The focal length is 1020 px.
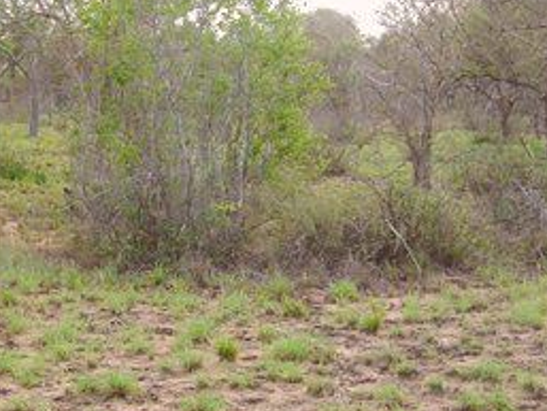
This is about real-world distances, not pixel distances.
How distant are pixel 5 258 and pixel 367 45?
14.3 meters

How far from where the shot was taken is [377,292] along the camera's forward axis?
9669 millimetres

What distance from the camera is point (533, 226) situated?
11.4m

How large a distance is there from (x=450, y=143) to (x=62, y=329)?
54.4ft

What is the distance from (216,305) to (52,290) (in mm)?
1643

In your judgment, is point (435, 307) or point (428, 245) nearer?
point (435, 307)

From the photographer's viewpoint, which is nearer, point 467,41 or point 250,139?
point 250,139

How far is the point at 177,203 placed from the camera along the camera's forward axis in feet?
34.7

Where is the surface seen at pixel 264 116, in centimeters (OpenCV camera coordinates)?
(-10, -104, 1189)

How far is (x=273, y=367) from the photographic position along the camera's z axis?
7076 millimetres

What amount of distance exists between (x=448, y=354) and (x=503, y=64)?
13071 mm

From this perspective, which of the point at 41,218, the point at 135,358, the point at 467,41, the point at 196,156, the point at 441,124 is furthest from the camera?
the point at 441,124

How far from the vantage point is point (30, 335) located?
26.2 ft

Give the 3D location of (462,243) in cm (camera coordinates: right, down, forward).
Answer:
(198, 40, 1076)

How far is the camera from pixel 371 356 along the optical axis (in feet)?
24.4

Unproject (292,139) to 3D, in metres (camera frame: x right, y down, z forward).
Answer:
(0.23, -0.79, 12.21)

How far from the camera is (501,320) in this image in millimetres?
8576

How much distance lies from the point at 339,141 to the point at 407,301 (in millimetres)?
9819

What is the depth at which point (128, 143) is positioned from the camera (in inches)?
443

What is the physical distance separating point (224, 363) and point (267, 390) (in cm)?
71

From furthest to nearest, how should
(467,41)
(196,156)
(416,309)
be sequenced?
(467,41), (196,156), (416,309)

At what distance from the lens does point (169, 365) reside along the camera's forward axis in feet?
23.5

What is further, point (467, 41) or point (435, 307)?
point (467, 41)
